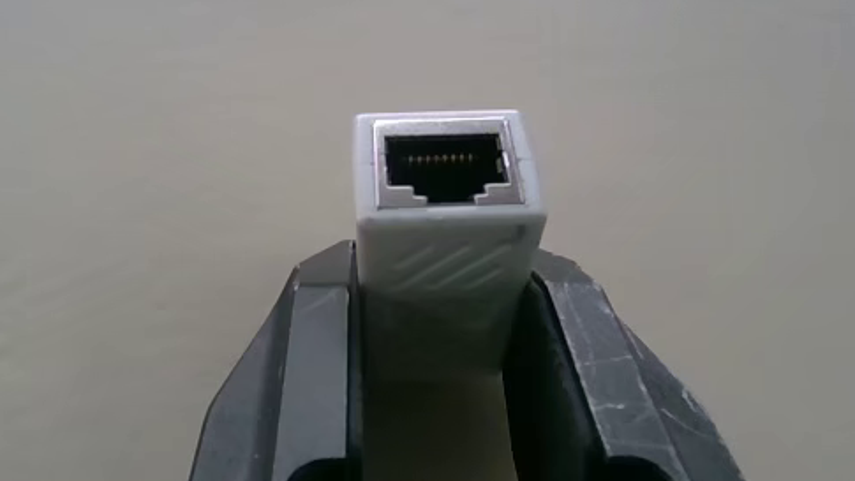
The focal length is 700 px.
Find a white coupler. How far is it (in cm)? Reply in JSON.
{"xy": [446, 217], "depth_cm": 7.3}
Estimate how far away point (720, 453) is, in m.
0.06
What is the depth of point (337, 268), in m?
0.08
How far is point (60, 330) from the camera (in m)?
0.10
